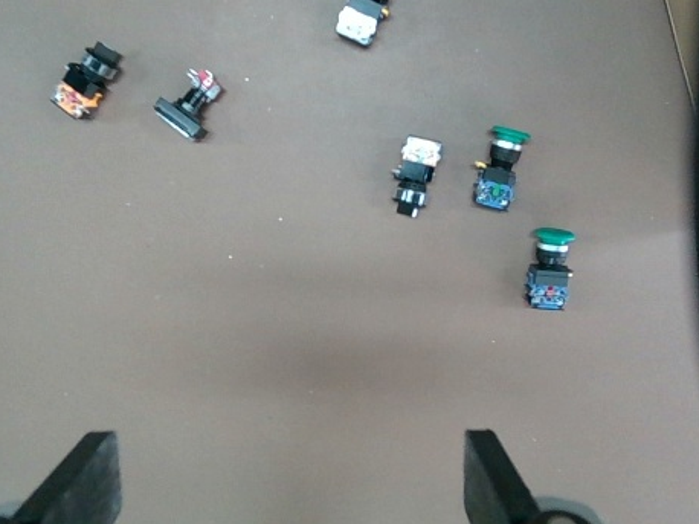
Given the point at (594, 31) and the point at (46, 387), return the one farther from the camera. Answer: Given the point at (594, 31) and the point at (46, 387), the farther one from the lens is the point at (46, 387).
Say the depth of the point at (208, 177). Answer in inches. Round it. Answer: The point at (208, 177) is at a depth of 24 inches.
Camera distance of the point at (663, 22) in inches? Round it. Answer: The z-distance from the camera to the point at (663, 22) is 22 inches.
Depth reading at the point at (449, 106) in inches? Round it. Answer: From the viewpoint of this photo, the point at (449, 106) is 23 inches away.
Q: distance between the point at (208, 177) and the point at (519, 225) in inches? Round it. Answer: Between the point at (208, 177) and the point at (519, 225), the distance is 13 inches.
